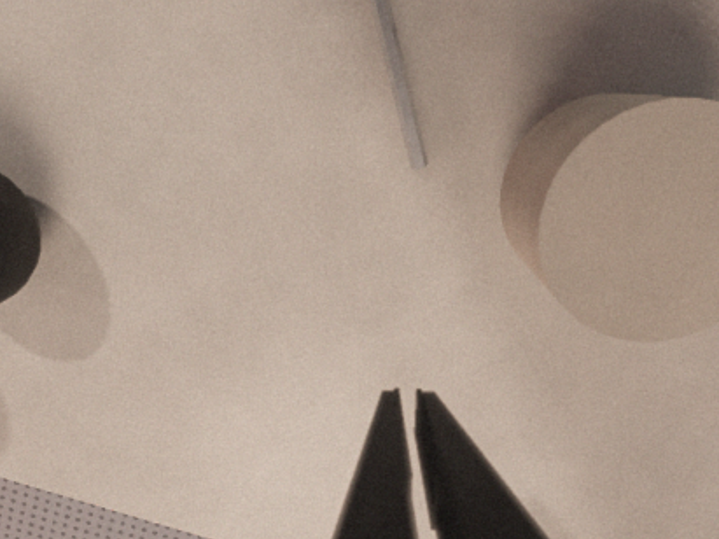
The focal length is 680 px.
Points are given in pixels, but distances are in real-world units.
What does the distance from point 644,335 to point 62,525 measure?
973 mm

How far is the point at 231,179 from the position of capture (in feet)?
0.63

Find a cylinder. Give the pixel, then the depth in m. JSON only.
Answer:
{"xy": [648, 210], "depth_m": 0.151}

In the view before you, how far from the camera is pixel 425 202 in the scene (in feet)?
0.64

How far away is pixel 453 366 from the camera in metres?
0.21

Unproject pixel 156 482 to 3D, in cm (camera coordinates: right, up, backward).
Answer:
(-6.7, -7.0, -21.8)

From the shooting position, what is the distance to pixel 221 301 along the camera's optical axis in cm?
20.2

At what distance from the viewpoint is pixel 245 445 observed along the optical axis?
8.44 inches

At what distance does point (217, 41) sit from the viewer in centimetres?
18.3

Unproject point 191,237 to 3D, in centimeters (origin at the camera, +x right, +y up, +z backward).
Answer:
(-4.9, 0.9, -19.7)

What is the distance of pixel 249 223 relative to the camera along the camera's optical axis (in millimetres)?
196

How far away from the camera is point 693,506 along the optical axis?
0.22 m
